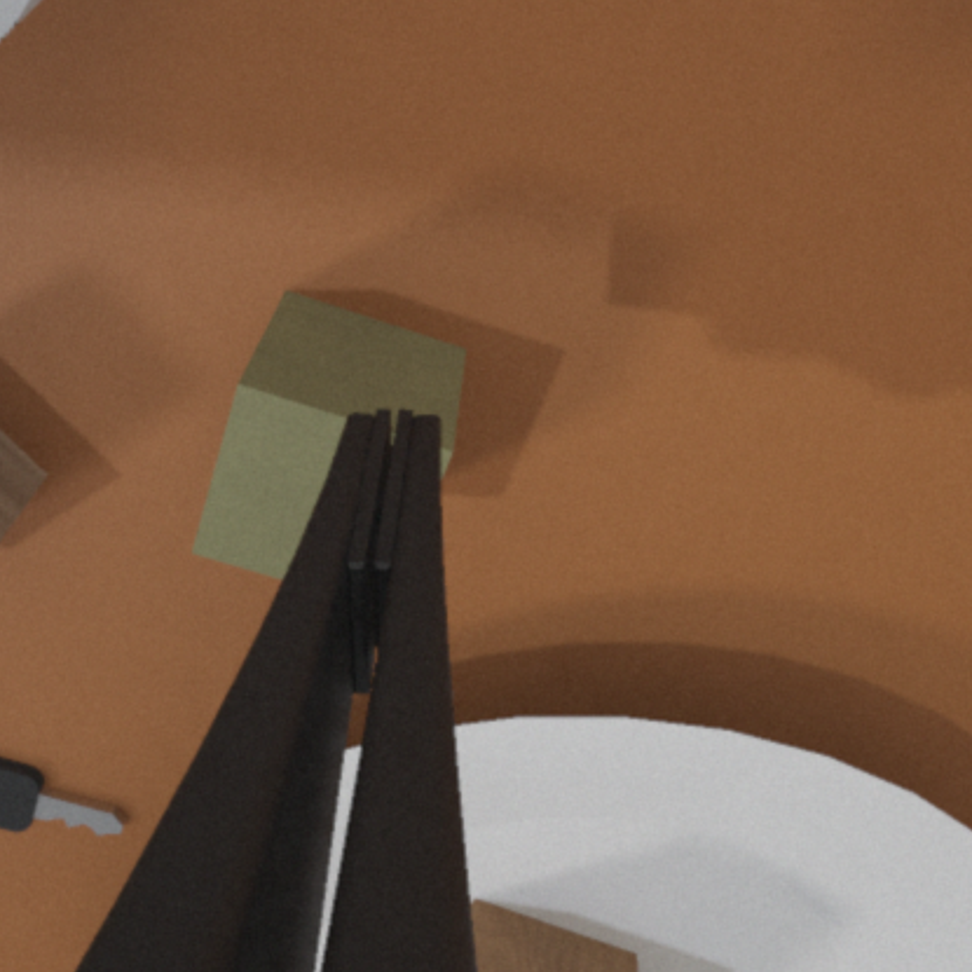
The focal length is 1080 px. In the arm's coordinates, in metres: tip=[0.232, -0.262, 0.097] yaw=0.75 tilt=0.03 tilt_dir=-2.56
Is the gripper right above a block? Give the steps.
Block: pixel (305, 422)
Spot straight below the gripper: (439, 261)
Error right in the picture ≈ -0.017 m
Error up in the picture ≈ -0.012 m
Picture right, in the arm's axes = (cos(yaw), sin(yaw)) = (cos(0.75), sin(0.75)) = (0.732, 0.682)
Picture up, in the arm's axes = (-sin(yaw), cos(yaw)) = (-0.682, 0.732)
Move = error right · picture right + error up · picture up = -0.017 · (0.732, 0.682) + (-0.012) · (-0.682, 0.732) = (-0.004, -0.020) m
Goal = tip + move = (0.232, -0.262) + (-0.004, -0.020) = (0.228, -0.282) m
Length of the move = √((-0.004)² + (-0.020)²) = 0.02040 m
Lined up (within 0.02 m)? 0.02040 ≥ 0.02, so no
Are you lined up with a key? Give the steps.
Key: pixel (17, 797)
Spot straight below the gripper: (439, 261)
Error right in the picture ≈ -0.093 m
Error up in the picture ≈ -0.131 m
Picture right, in the arm's axes = (cos(yaw), sin(yaw)) = (cos(0.75), sin(0.75)) = (0.732, 0.682)
Picture up, in the arm's axes = (-sin(yaw), cos(yaw)) = (-0.682, 0.732)
Move = error right · picture right + error up · picture up = -0.093 · (0.732, 0.682) + (-0.131) · (-0.682, 0.732) = (0.021, -0.159) m
Goal = tip + move = (0.232, -0.262) + (0.021, -0.159) = (0.253, -0.421) m
Length of the move = √(0.021² + (-0.159)²) = 0.160 m
Lined up (within 0.02 m)? 0.160 ≥ 0.02, so no
